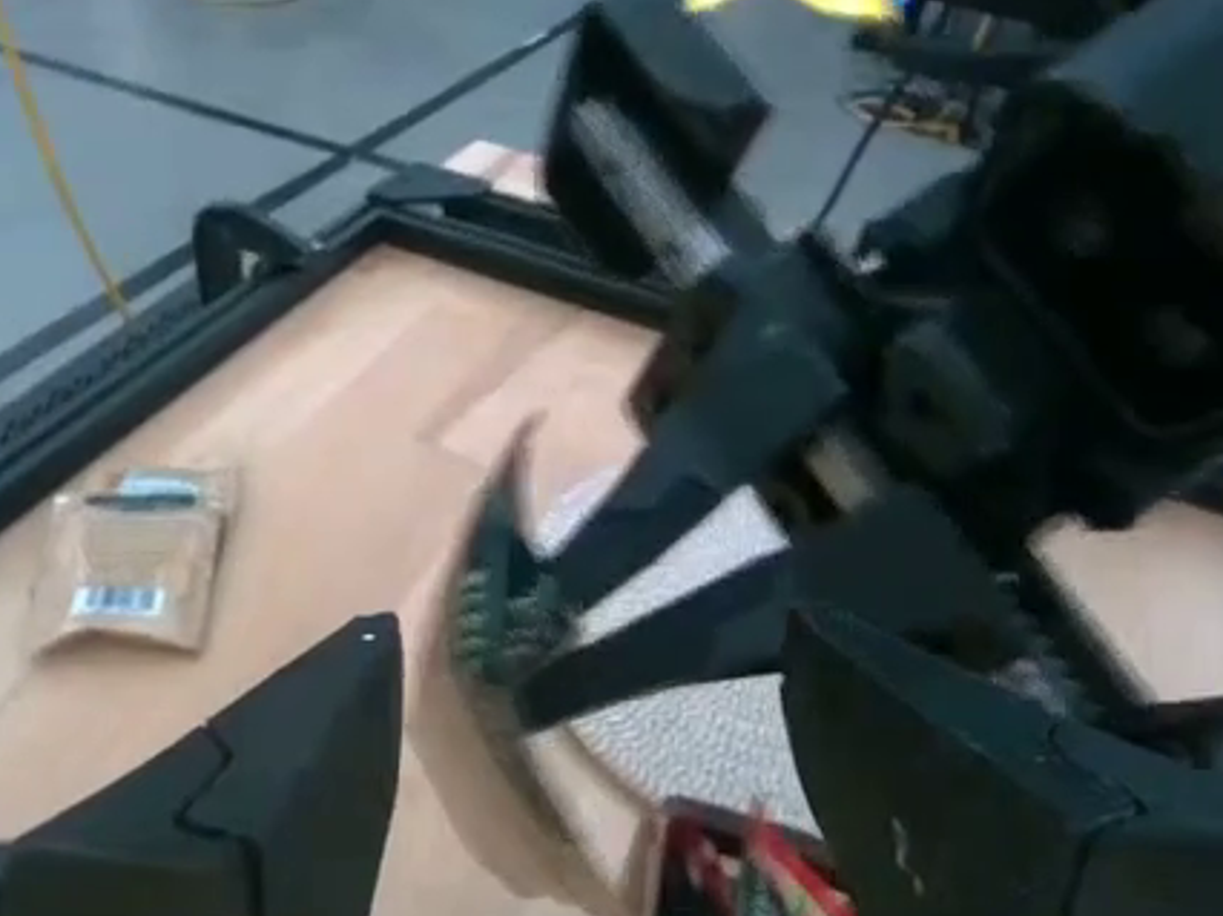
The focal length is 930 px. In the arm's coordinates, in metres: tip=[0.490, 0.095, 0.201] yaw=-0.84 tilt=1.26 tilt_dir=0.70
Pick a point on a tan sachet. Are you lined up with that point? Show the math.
Tan sachet: at (139, 555)
Spot straight below the gripper: (543, 798)
Offset right in the image ≈ -0.133 m
Offset up in the image ≈ 0.192 m
Image right, in the arm's axes = (cos(yaw), sin(yaw)) = (cos(-0.84), sin(-0.84)) = (0.667, -0.745)
Image up, in the arm's axes = (-sin(yaw), cos(yaw)) = (0.745, 0.667)
Move = offset right × image right + offset up × image up = -0.133 × (0.667, -0.745) + 0.192 × (0.745, 0.667) = (0.054, 0.227) m
Target = tip + move = (0.490, 0.095) + (0.054, 0.227) = (0.544, 0.322) m
Length of the move = √(0.054² + 0.227²) = 0.233 m
Lined up (within 0.02 m)? 0.233 ≥ 0.02, so no
